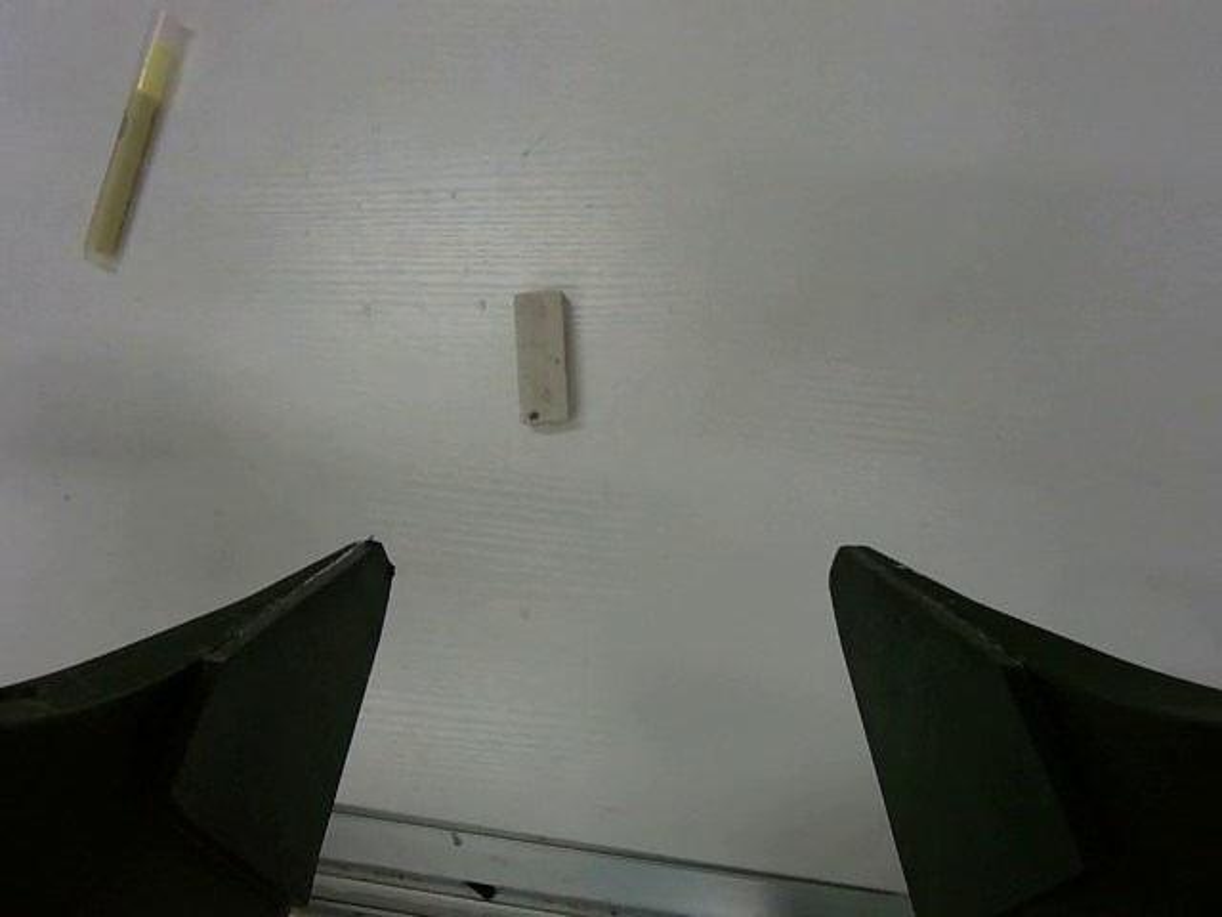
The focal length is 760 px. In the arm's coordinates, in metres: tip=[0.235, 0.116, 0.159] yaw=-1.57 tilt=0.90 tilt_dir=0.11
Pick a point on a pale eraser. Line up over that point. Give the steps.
Pale eraser: pixel (543, 356)
Going straight down, the gripper lands at: (665, 520)
Error right in the image ≈ -0.049 m
Error up in the image ≈ 0.068 m
Image right, in the arm's axes = (cos(yaw), sin(yaw)) = (cos(-1.57), sin(-1.57)) = (0.001, -1.000)
Image up, in the arm's axes = (-sin(yaw), cos(yaw)) = (1.000, 0.001)
Move = error right × image right + error up × image up = -0.049 × (0.001, -1.000) + 0.068 × (1.000, 0.001) = (0.068, 0.049) m
Target = tip + move = (0.235, 0.116) + (0.068, 0.049) = (0.303, 0.165) m
Distance to move = √(0.068² + 0.049²) = 0.084 m
Already lined up (within 0.02 m)? 0.084 ≥ 0.02, so no
